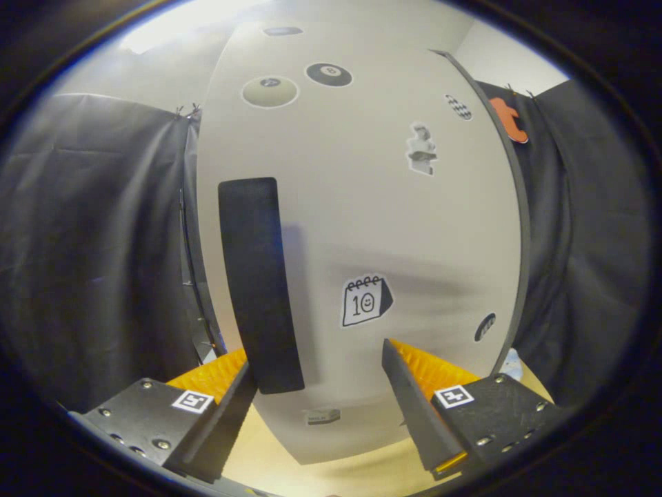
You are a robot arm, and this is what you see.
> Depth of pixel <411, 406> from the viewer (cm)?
7.8cm
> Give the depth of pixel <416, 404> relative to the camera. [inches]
2.9in
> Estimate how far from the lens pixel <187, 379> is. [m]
0.078m
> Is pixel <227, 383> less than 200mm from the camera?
Yes
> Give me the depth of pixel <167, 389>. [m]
0.060m
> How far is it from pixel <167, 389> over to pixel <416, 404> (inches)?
4.5in
